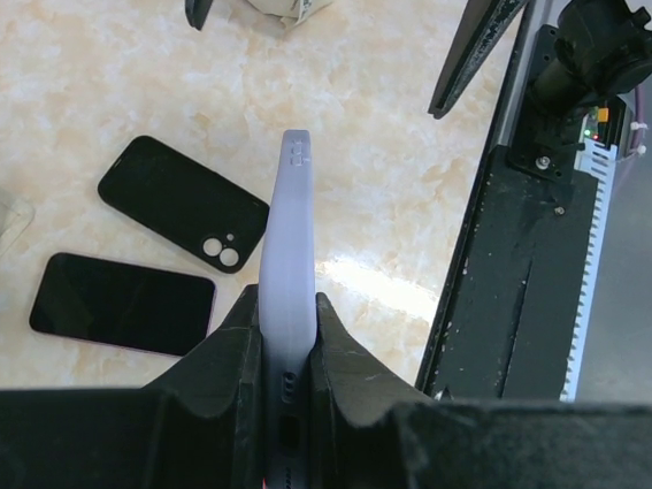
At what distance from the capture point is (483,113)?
551 millimetres

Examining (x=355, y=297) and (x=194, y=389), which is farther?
(x=355, y=297)

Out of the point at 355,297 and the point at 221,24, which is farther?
the point at 221,24

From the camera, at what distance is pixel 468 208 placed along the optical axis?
0.528m

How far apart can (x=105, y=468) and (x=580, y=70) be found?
1.731ft

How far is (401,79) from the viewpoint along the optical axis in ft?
1.786

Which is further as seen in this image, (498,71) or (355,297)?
(498,71)

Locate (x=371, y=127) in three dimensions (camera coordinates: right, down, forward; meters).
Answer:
(0.046, -0.121, 0.518)

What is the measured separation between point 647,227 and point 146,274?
19.87 inches

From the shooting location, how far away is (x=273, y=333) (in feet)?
0.335

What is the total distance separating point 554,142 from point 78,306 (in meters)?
0.495

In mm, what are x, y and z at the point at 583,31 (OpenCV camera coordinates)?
(225, -187, 451)

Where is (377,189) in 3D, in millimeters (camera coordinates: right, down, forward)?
(50, -55, 497)

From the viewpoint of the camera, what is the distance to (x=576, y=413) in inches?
1.37

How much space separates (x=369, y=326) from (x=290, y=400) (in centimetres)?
35.6

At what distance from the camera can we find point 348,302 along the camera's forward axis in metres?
0.456

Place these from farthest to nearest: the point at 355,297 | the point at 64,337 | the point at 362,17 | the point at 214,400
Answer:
the point at 362,17 → the point at 355,297 → the point at 64,337 → the point at 214,400

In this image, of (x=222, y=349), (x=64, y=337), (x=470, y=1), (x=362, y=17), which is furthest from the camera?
(x=362, y=17)

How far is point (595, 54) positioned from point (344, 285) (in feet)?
0.971

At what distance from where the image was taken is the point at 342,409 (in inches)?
2.64

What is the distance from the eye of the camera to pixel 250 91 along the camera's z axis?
0.503 metres

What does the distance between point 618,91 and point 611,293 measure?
0.192m

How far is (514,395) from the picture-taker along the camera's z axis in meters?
0.455
